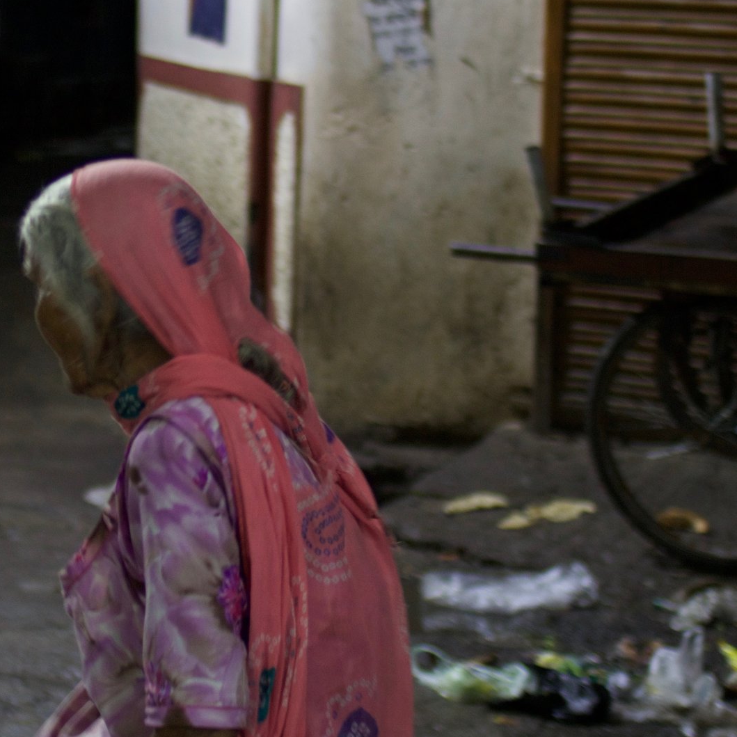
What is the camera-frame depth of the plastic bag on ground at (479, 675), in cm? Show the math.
Edge pixels: (412, 667), (534, 690)
Actual size across the line of sight ≈ 32.9 cm
Size in pixels = √((534 − 412)² + (690 − 667)²) = 124 px
Focal length ≈ 1830 px
Depth = focal length × actual size ÷ size in pixels = 1830 × 32.9 ÷ 124 = 485.5 cm
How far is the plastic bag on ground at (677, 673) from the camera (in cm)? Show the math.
Edge pixels: (692, 628), (692, 708)
Actual size across the line of sight ≈ 21.5 cm
Size in pixels = 708 − 628 = 80 px
Depth = focal length × actual size ÷ size in pixels = 1830 × 21.5 ÷ 80 = 491.8 cm
